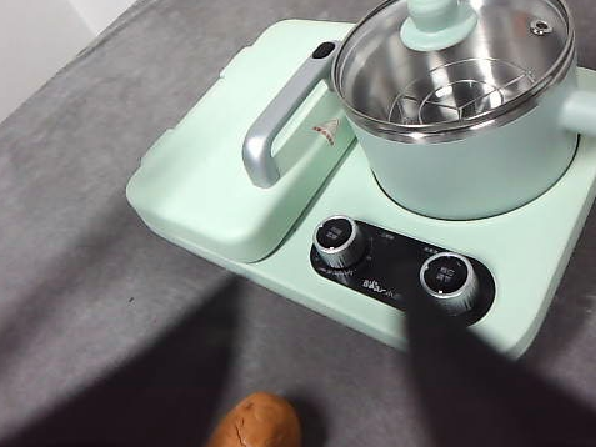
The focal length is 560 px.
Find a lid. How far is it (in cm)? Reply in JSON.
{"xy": [454, 56], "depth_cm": 35.9}
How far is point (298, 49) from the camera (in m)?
0.539
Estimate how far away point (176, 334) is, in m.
0.478
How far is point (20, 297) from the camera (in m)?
0.578
